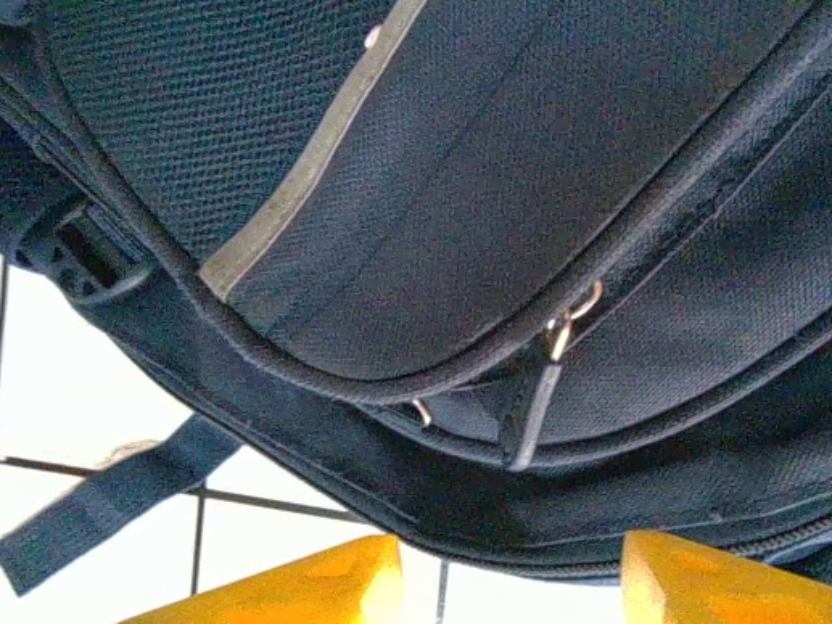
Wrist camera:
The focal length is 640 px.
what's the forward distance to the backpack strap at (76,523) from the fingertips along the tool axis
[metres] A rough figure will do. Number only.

0.12

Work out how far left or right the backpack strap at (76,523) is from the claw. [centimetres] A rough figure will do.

left by 17

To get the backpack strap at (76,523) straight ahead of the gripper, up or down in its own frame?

down

